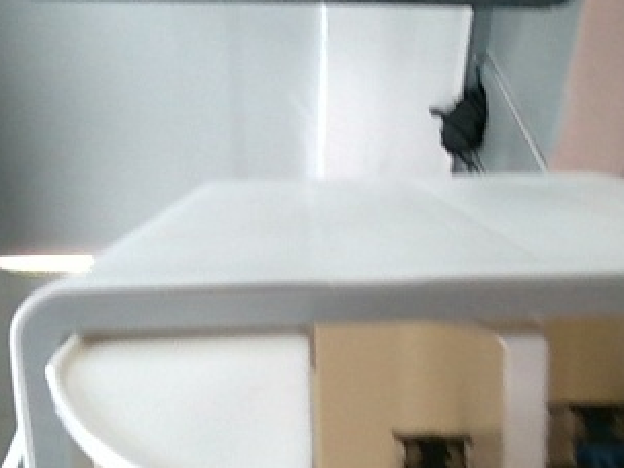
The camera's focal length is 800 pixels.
What's the range from the camera to point (189,362)?
Answer: 19.8 cm
Camera distance of point (503,198)?
Answer: 40.2 cm
Estimate how far from the lens point (430,409) is.
Answer: 32.1 cm
Which is closer: point (569,339), point (503,456)?
Answer: point (503,456)
What distance is point (323,466) from the camera at?
Answer: 32.5 cm
Depth of point (620,212) from the viewer?
Answer: 33.0 cm
Now find how far point (620,212) is from point (189,362).
Answer: 21.2 cm
